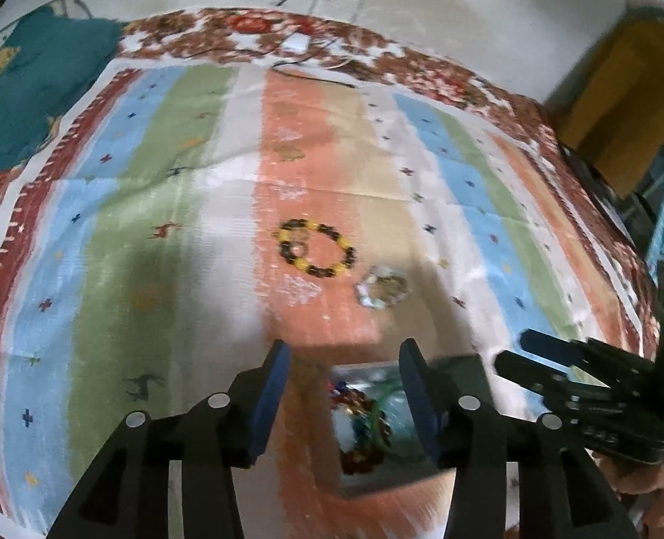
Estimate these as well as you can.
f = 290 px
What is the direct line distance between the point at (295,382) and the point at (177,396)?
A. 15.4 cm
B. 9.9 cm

B

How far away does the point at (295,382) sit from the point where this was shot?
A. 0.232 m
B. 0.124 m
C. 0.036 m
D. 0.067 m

A

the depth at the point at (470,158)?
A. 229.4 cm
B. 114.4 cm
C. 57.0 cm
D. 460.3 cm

C

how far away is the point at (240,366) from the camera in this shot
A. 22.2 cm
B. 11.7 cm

A

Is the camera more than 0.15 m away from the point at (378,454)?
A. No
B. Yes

B

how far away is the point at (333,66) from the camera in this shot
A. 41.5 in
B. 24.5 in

B

